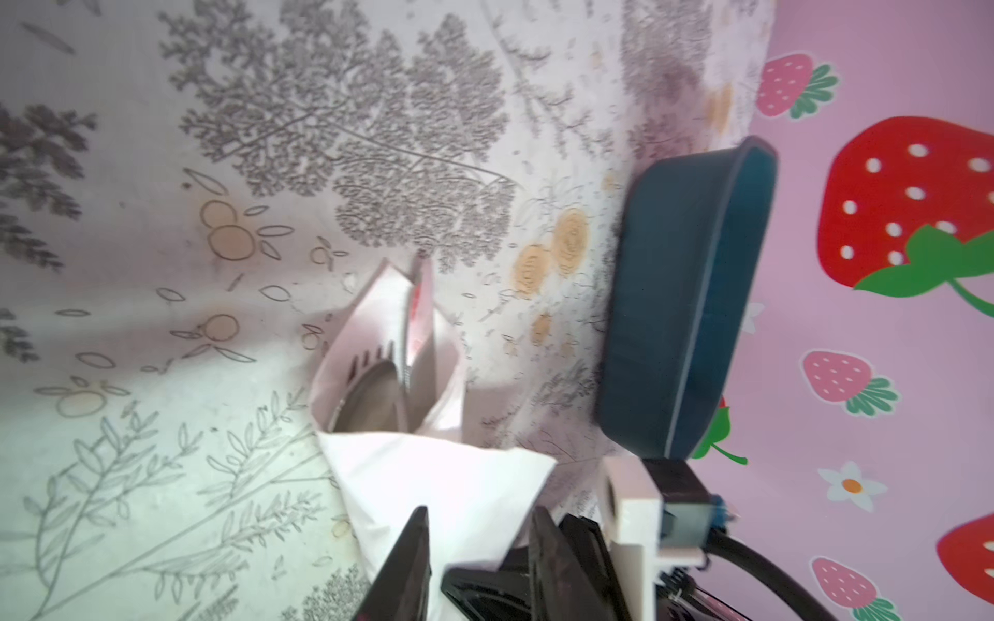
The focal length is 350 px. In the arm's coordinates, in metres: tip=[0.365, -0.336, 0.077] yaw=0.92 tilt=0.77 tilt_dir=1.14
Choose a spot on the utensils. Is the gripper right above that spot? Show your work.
Utensils: pixel (374, 376)
Spot straight below the gripper: (379, 436)
Gap right in the picture: about 0.009 m
Gap up in the picture: about 0.014 m
Picture right, in the arm's axes = (cos(yaw), sin(yaw)) = (cos(0.92), sin(0.92)) = (0.606, 0.796)
Picture up, in the arm's axes = (-sin(yaw), cos(yaw)) = (-0.796, 0.606)
Move = gap right * picture right + gap up * picture up = 0.009 * (0.606, 0.796) + 0.014 * (-0.796, 0.606) = (-0.006, 0.016) m
Target = tip + move = (0.365, -0.336) + (-0.006, 0.016) = (0.359, -0.320) m
Length of the move = sqrt((-0.006)^2 + 0.016^2) = 0.017 m
Lined up (within 0.02 m)? 0.017 < 0.02, so yes
